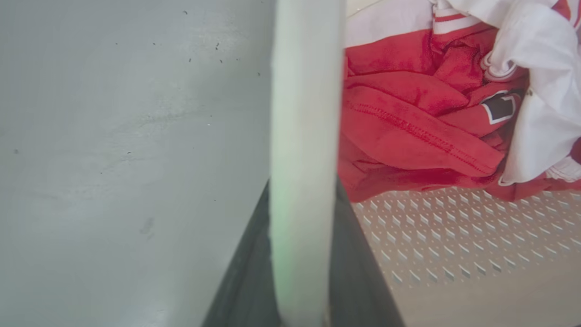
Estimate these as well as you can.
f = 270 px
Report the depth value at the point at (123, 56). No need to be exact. 21 centimeters
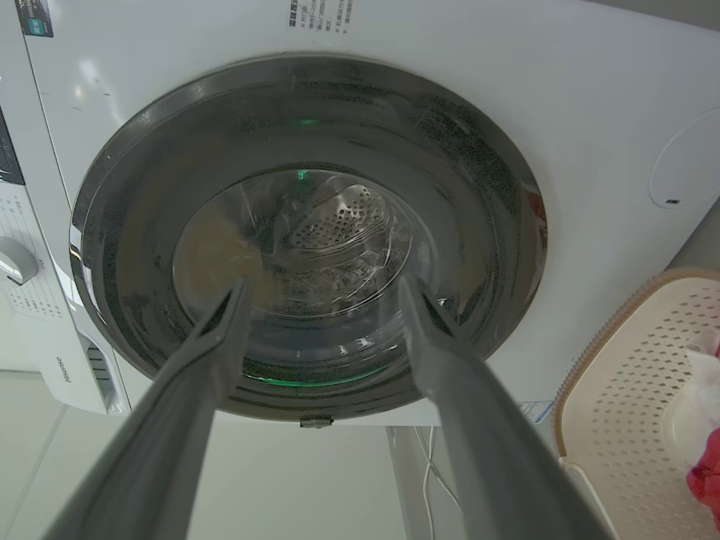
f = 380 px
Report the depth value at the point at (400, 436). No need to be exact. 146 centimeters
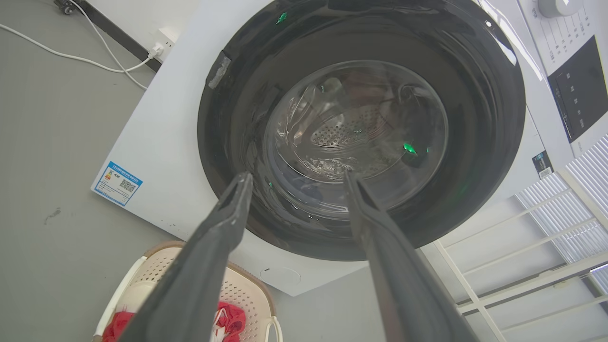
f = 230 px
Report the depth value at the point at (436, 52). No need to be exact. 29 centimeters
